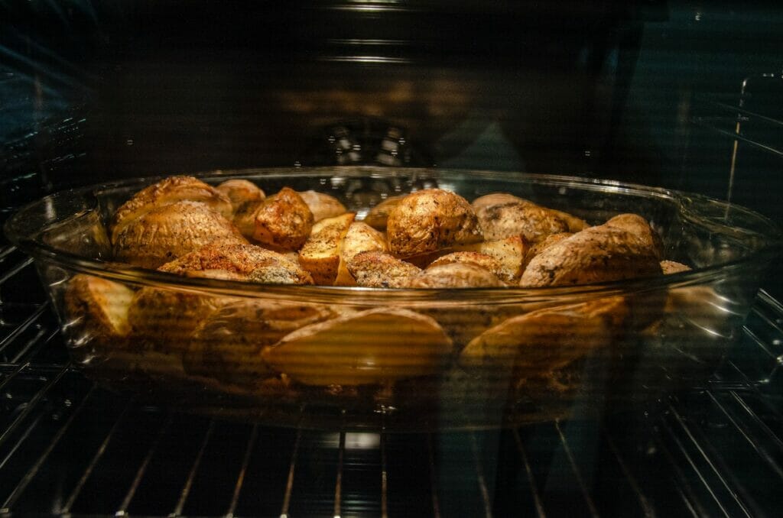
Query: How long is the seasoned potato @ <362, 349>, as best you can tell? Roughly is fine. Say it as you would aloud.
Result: Eight centimetres.
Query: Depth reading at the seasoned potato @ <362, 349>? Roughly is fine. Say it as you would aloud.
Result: Forty centimetres.
